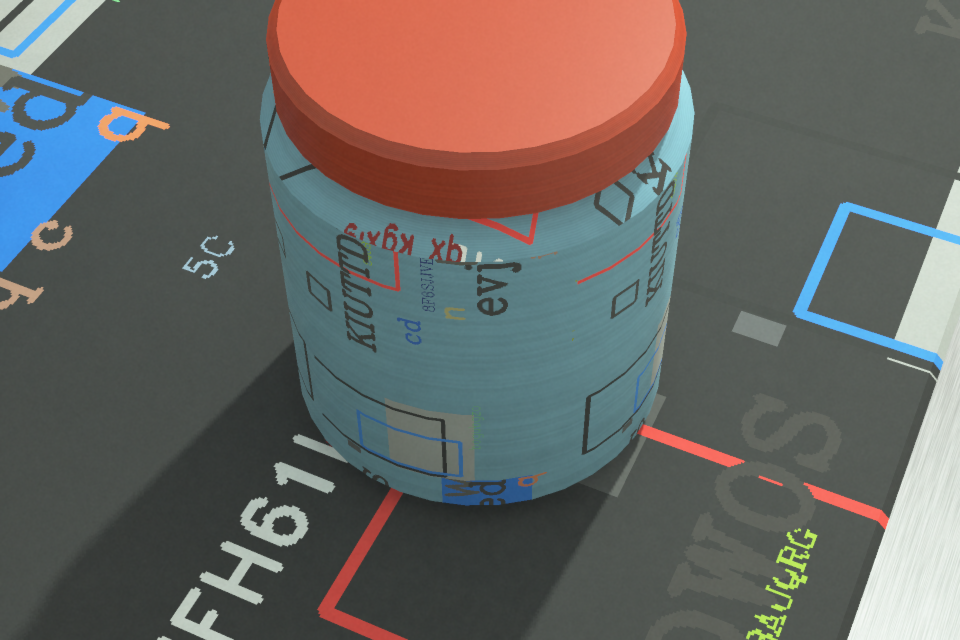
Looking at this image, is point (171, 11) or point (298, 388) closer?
point (298, 388)

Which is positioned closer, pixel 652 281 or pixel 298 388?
pixel 652 281

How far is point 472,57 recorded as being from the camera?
25.5cm

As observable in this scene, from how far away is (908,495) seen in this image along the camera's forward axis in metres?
1.169

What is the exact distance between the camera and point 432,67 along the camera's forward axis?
0.253 meters

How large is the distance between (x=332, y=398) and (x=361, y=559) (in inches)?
1.32

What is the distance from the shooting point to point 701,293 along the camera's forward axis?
1.153ft

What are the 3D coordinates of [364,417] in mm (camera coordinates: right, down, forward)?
(-23, 19, 296)

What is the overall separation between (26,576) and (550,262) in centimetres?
12.9

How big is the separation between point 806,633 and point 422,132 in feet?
0.417

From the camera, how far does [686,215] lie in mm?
368

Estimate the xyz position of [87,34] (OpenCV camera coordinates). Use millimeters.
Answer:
(-107, -78, 414)

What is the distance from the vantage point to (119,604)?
0.299m

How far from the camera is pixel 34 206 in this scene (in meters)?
0.371

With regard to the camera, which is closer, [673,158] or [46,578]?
[673,158]

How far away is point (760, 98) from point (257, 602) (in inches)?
7.46

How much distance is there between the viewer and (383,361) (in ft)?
0.912
